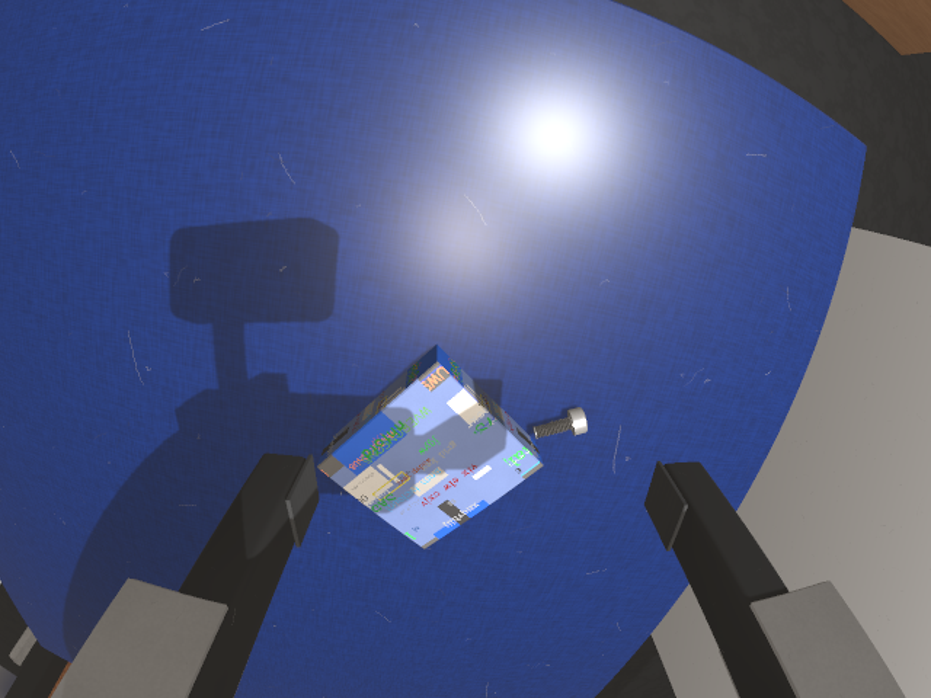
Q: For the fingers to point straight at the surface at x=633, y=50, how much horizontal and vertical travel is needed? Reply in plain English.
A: Translate 0.083 m to the right and 0.156 m up.
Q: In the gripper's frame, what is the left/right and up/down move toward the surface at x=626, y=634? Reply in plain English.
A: 0.156 m to the right and 0.297 m down in the tool frame.
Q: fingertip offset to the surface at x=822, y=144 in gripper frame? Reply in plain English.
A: The surface at x=822, y=144 is 0.227 m to the right, 0.129 m up and 0.143 m forward.
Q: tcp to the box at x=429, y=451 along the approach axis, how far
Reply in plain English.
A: Approximately 0.102 m.
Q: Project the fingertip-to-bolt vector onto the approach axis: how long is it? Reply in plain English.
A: Something like 0.123 m.
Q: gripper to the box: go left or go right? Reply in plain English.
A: For the box, it's left.
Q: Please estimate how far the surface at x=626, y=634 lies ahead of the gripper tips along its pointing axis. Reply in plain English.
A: That'd be 0.137 m.
